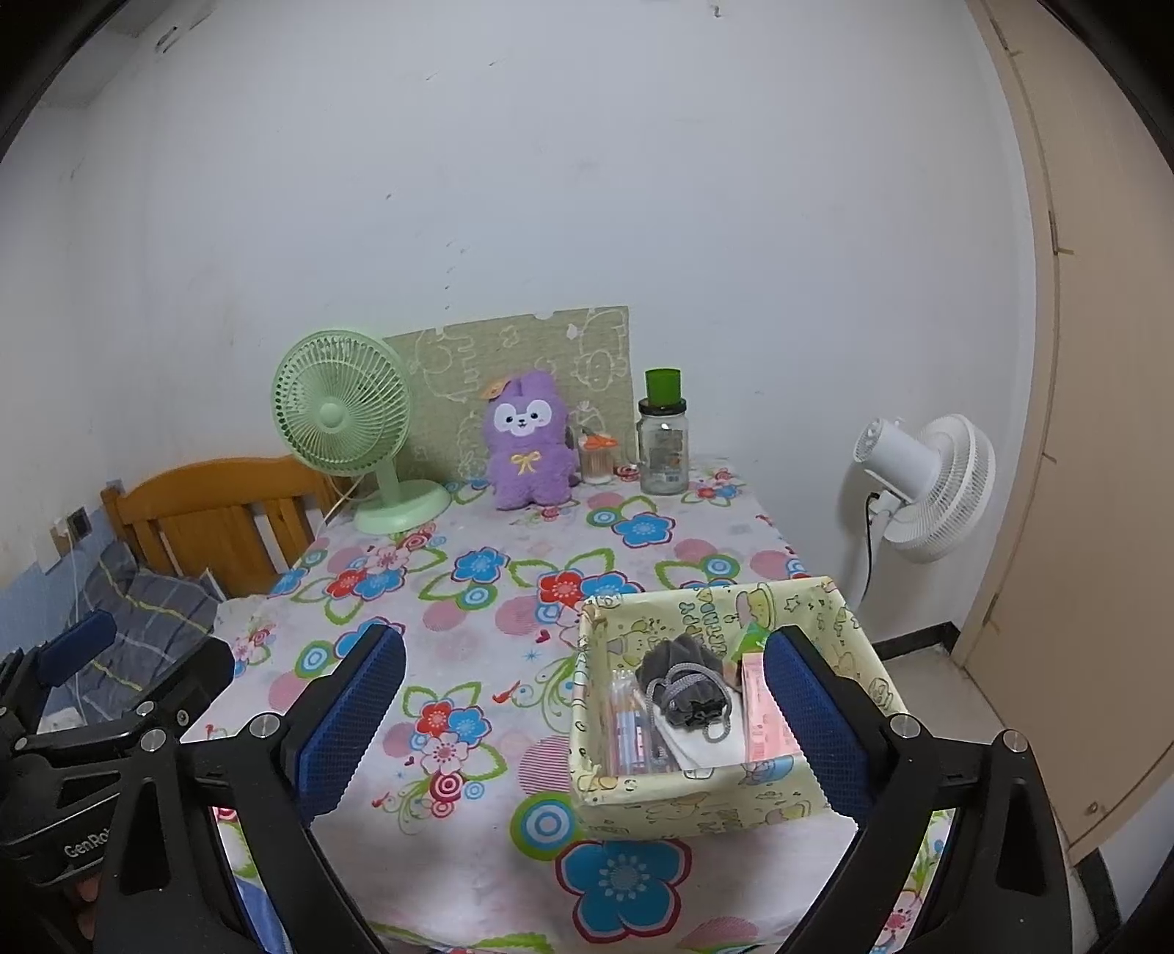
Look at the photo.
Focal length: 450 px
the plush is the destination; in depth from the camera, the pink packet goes farther
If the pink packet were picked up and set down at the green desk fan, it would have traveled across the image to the left.
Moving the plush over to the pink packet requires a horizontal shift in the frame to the right.
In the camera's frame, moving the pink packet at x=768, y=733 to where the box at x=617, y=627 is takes 9 centimeters to the left, 5 centimeters up and 9 centimeters forward.
